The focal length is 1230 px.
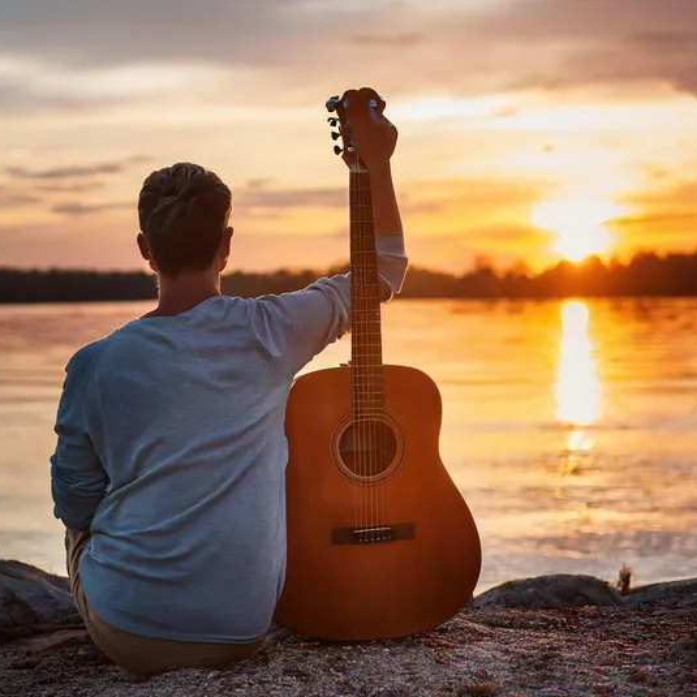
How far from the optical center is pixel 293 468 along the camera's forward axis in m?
4.97

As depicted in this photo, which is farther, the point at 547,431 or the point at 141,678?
the point at 547,431

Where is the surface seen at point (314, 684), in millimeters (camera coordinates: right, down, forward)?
(-119, 1178, 4307)

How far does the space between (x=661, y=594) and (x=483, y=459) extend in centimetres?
758

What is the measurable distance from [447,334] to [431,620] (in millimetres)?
37268

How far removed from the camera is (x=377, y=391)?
16.4 feet

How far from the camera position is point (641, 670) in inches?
181

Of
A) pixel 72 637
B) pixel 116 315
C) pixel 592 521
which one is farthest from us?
pixel 116 315

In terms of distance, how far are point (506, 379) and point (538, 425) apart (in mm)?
6667

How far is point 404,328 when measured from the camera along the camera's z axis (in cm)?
4667

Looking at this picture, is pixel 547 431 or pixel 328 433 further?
pixel 547 431

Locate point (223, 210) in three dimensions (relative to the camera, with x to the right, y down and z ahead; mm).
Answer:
(-450, -497, 4431)

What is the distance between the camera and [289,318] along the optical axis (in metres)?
4.56

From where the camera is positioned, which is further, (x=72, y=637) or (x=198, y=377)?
(x=72, y=637)

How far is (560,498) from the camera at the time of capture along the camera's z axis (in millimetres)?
11775

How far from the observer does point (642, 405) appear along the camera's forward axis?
19.3 meters

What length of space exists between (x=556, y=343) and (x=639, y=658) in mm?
32836

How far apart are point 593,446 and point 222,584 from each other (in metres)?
11.5

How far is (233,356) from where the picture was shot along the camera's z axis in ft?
14.5

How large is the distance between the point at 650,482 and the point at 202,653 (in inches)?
351

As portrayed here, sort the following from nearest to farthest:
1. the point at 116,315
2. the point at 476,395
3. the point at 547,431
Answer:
the point at 547,431
the point at 476,395
the point at 116,315

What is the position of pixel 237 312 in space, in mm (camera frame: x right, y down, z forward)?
(-401, -132, 4457)

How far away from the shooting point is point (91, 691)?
15.7ft
